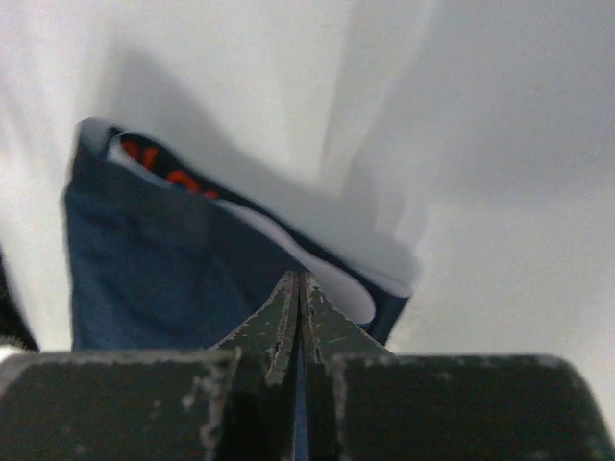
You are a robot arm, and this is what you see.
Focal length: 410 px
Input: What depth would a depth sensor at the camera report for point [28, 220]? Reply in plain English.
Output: The camera is separated from point [28, 220] by 11.2 inches.
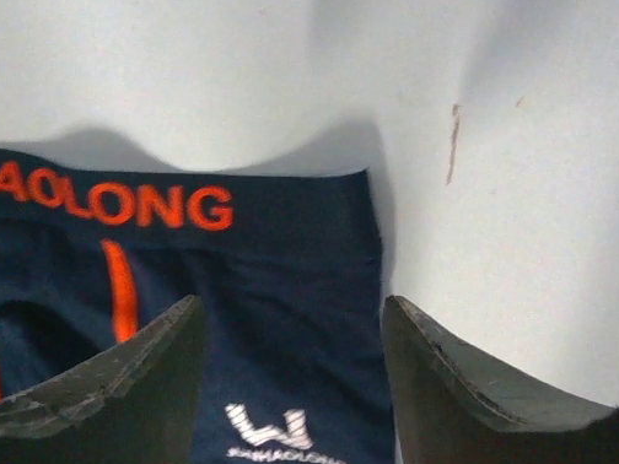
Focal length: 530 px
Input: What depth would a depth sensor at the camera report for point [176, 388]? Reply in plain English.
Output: The camera is separated from point [176, 388] by 4.2 inches.
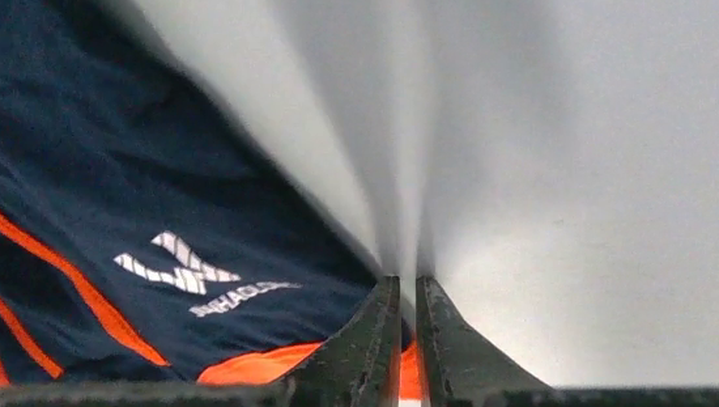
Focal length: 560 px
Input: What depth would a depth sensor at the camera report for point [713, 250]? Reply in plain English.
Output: The camera is separated from point [713, 250] by 4.0 inches.
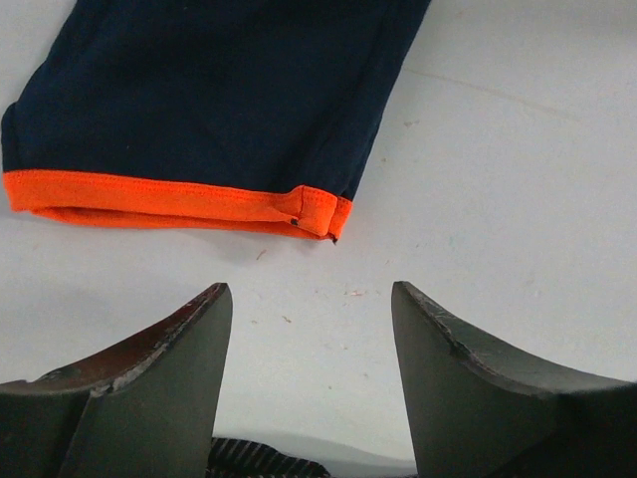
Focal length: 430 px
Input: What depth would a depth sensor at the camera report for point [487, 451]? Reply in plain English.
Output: The camera is separated from point [487, 451] by 2.7 inches.
